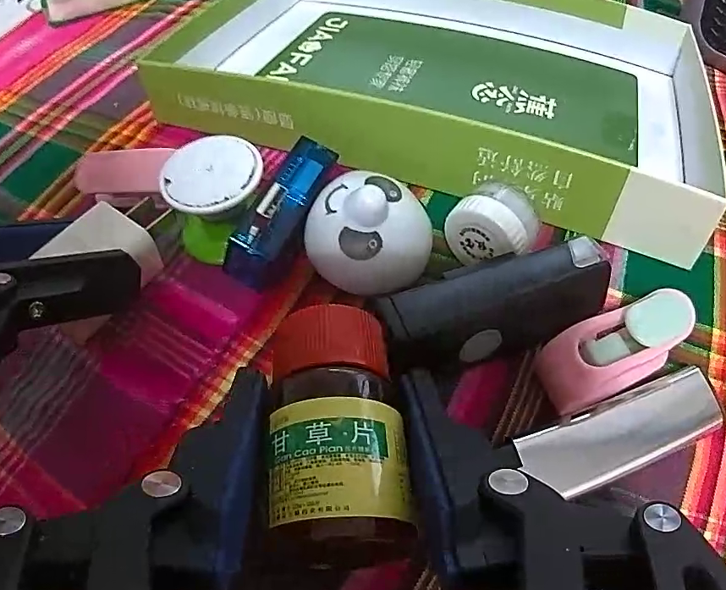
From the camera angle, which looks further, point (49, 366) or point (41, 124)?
point (41, 124)

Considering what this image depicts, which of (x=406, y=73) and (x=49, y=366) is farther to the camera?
(x=406, y=73)

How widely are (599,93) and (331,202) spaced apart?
15.8 cm

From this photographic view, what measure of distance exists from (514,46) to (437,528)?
0.250 meters

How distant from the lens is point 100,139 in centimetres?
22.3

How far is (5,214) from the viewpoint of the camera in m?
0.197

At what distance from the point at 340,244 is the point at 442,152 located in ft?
0.167

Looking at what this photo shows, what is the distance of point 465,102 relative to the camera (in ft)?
0.721

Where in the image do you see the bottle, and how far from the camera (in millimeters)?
(338, 431), 97 millimeters

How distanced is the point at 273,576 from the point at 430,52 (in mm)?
243

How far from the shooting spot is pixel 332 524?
8.8 cm

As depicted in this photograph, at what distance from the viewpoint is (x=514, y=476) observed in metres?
0.082

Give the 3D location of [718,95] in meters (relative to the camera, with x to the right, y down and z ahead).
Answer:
(0.207, -0.108, 0.231)

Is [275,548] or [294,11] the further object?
[294,11]

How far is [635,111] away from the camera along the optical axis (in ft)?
0.703

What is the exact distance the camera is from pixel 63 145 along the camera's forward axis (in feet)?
0.734

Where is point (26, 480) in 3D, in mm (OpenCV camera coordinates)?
(-100, 59, 127)

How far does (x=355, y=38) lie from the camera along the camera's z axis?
26.0 centimetres
